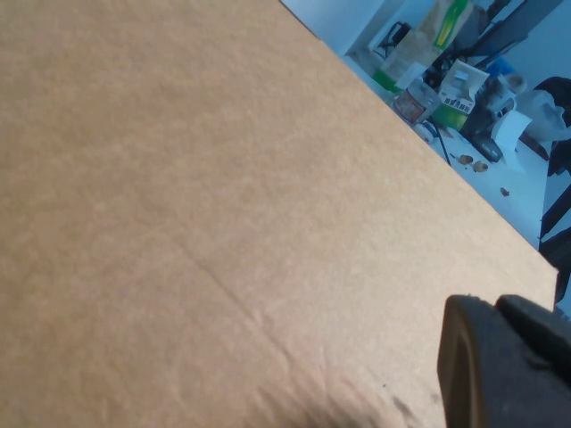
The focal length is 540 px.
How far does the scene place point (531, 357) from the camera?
0.09m

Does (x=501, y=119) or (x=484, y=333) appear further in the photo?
(x=501, y=119)

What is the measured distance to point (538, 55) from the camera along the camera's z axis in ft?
5.91

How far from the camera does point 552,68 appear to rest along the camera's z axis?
5.919 feet

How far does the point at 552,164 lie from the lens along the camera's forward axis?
1587 mm

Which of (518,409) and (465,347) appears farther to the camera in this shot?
(465,347)

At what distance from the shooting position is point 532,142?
5.255 feet

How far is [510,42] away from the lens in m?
1.63

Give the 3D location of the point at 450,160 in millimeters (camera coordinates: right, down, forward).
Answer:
(345, -124, 1100)

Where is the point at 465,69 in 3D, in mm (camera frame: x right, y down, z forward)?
(406, -333, 1193)

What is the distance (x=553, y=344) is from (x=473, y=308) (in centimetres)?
1.8

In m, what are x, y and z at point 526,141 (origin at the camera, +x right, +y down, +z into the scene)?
(0.705, -0.228, 1.558)

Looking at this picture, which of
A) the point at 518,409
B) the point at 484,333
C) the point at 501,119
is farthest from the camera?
the point at 501,119

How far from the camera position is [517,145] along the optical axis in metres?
1.47

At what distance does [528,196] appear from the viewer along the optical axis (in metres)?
1.26

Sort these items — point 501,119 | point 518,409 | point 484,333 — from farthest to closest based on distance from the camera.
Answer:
point 501,119
point 484,333
point 518,409

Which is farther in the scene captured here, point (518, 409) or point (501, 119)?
point (501, 119)

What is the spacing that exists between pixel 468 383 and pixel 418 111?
1073mm

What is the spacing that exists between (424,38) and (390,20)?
129mm

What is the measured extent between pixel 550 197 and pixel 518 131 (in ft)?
0.63

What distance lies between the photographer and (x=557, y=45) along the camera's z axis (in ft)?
5.81

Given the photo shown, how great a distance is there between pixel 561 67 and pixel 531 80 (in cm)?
9.8
